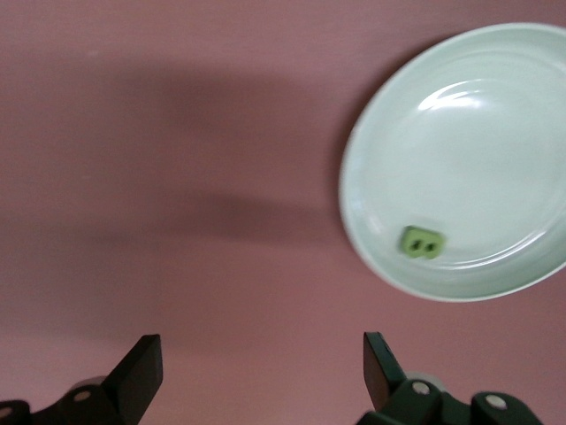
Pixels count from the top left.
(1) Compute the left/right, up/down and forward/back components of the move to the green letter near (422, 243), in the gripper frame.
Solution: The hand-frame displacement from the fingertips to the green letter near (422, 243) is 120 mm right, 24 mm up and 108 mm forward.
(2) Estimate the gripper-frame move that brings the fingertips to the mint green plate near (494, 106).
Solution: Move 158 mm right, 125 mm up and 86 mm forward.
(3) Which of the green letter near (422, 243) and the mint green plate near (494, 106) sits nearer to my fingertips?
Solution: The green letter is nearest.
